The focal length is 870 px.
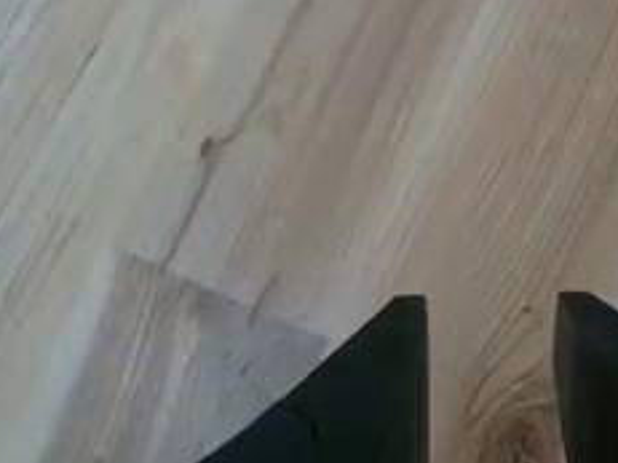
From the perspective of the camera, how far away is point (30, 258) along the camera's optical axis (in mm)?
162

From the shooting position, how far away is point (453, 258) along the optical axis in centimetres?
15.2

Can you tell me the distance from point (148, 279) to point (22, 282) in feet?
0.073

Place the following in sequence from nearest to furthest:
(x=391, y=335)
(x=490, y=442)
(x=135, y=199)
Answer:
(x=391, y=335)
(x=490, y=442)
(x=135, y=199)

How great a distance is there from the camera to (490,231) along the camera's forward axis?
0.500 ft

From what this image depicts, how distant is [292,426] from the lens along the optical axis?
2.86 inches

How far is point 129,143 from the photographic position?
166mm

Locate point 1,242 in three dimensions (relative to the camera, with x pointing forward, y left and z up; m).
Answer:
(0.164, 0.054, -0.002)

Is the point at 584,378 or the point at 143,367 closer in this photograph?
the point at 584,378

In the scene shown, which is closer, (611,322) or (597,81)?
(611,322)

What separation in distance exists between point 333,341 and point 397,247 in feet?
0.065

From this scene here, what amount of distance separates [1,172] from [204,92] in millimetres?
40

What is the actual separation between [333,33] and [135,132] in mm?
42

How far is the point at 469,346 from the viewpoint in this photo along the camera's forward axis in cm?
14.7

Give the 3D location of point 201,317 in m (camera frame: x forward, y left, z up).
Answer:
(0.155, 0.018, -0.015)

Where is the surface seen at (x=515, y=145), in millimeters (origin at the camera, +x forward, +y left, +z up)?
(156, -38, 16)

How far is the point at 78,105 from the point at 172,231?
0.105 feet

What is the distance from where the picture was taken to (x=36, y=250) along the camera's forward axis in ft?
0.533

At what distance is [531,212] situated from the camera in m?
0.152

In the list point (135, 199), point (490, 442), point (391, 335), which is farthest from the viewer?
point (135, 199)

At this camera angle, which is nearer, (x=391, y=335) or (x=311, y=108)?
(x=391, y=335)

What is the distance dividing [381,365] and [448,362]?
6.6 centimetres

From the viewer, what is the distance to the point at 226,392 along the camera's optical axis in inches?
5.94
